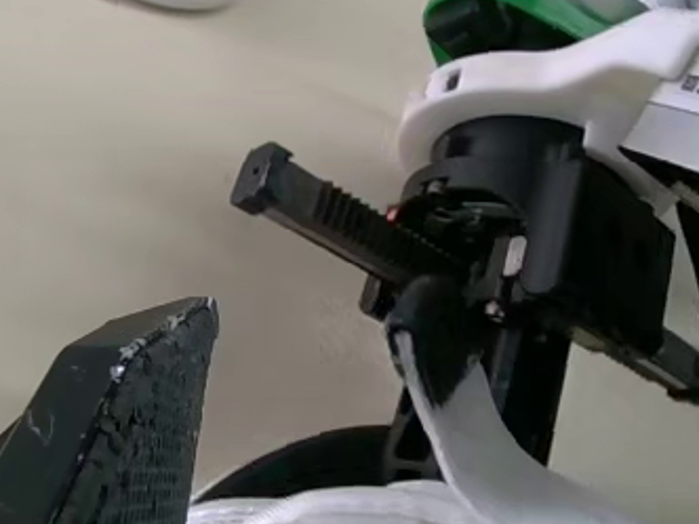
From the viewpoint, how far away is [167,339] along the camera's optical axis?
0.086 metres

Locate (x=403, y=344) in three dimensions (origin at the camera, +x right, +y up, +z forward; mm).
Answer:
(9, -13, 133)

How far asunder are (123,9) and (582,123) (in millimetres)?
188

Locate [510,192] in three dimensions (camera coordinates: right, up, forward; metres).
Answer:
(0.031, 0.013, 0.159)

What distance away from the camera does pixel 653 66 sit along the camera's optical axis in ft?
0.457

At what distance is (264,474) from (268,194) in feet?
0.190

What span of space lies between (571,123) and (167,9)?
187 millimetres

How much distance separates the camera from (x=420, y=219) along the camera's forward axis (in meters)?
0.179

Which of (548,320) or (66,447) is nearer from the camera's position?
(66,447)

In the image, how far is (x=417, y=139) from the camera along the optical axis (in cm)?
18.5

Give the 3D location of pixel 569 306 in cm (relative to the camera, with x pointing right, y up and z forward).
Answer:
(4.0, -0.8, 14.9)

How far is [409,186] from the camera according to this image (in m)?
0.180

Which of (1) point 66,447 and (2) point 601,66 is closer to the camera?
(1) point 66,447

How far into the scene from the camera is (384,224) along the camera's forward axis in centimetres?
16.8

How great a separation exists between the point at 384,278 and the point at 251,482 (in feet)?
0.163

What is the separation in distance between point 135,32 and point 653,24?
0.619ft

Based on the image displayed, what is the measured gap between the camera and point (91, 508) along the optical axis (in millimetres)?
66

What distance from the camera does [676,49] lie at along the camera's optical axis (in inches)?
5.38

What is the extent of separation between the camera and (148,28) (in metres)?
0.284
